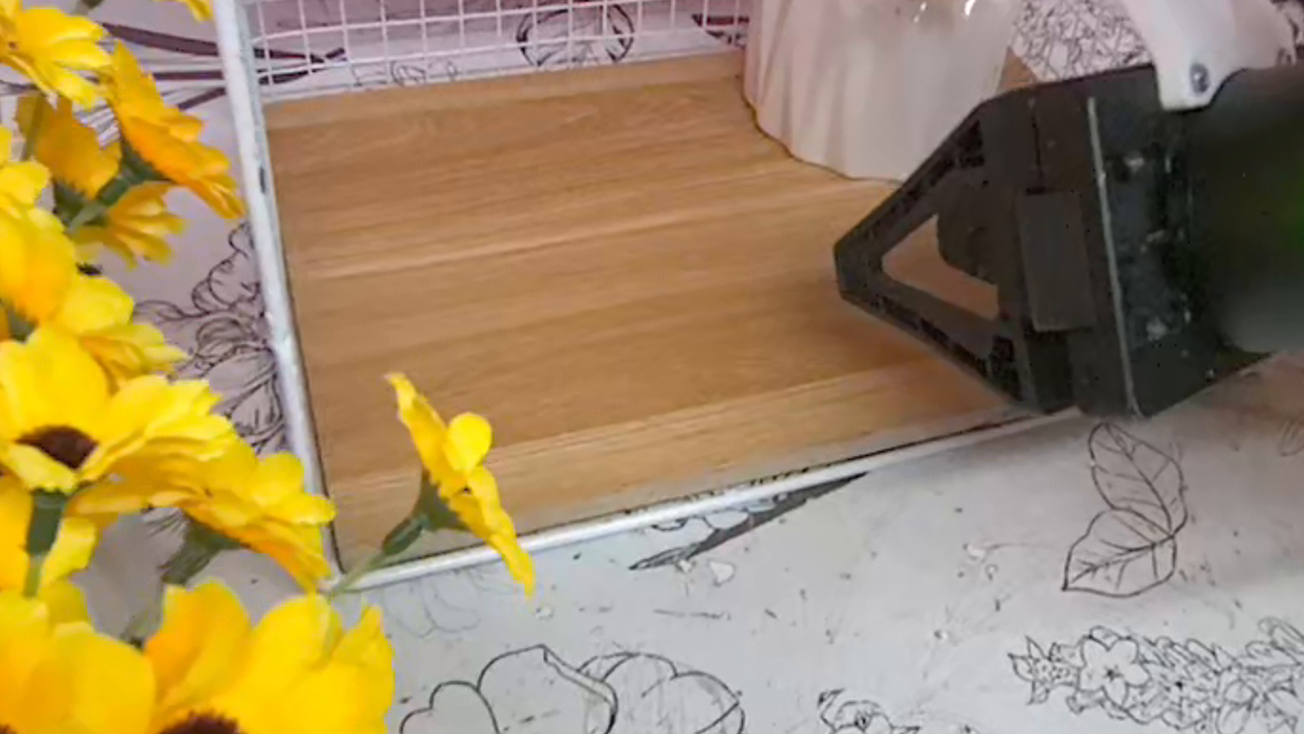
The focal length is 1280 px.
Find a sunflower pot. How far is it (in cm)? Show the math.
Pixel: (879, 25)
Endpoints: (752, 15), (1006, 62)
Size in the image = sqrt((1006 - 752)^2 + (62 - 15)^2) = 258 px
Actual size ≈ 8.7 cm
Depth = focal length * actual size / size in the image = 1280 * 8.7 / 258 = 43.2 cm
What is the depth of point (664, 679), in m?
0.315
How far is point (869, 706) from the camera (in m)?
0.316
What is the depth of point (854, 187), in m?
0.439
